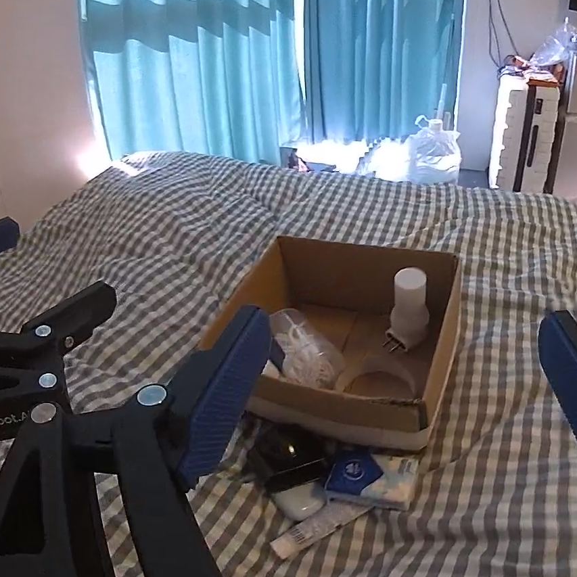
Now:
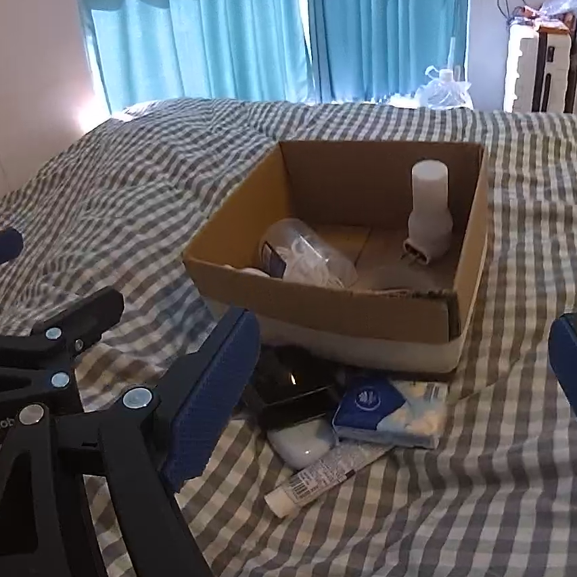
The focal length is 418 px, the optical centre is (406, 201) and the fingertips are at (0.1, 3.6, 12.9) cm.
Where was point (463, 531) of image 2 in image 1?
[424, 575]
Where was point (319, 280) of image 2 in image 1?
[313, 369]
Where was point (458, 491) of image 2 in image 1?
[423, 544]
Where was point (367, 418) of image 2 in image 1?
[352, 485]
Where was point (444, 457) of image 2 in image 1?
[412, 518]
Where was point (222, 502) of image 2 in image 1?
[237, 547]
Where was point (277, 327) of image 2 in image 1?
[280, 410]
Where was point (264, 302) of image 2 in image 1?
[269, 393]
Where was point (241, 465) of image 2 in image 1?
[252, 518]
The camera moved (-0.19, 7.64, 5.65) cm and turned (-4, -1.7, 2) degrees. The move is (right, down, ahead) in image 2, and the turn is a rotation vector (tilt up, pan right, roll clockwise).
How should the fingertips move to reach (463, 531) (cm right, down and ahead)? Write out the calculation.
In image 1: (424, 575)
Lens distortion: too large to triangulate
Estimated depth ≈ 17.3 cm
Right of the camera ≈ 3.1 cm
Down from the camera ≈ 17.9 cm
From the fingertips = (right, down, depth) − fingertips = (3.1, 17.9, 17.3) − (0.1, 3.6, 12.9) = (3.0, 14.3, 4.4) cm
Would the fingertips close on that exact spot? no
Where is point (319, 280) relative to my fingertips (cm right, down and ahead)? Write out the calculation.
In image 1: (313, 369)
Lens distortion: too large to triangulate
Estimated depth ≈ 34.1 cm
Right of the camera ≈ -7.3 cm
Down from the camera ≈ 6.6 cm
From the fingertips = (right, down, depth) − fingertips = (-7.3, 6.6, 34.1) − (0.1, 3.6, 12.9) = (-7.4, 3.0, 21.2) cm
Would the fingertips close on that exact spot? no
